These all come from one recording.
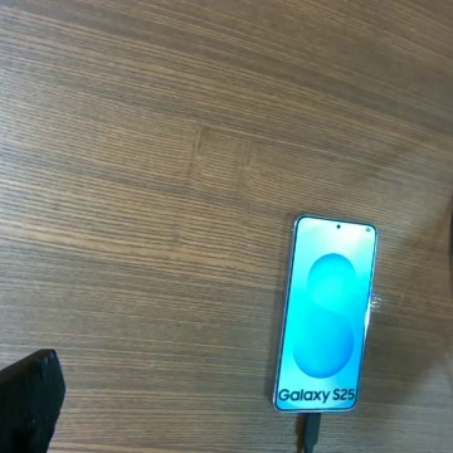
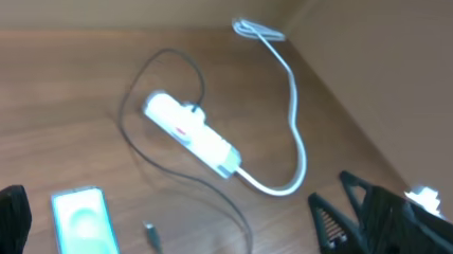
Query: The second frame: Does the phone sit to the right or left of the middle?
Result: Left.
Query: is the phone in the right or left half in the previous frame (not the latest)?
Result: Right.
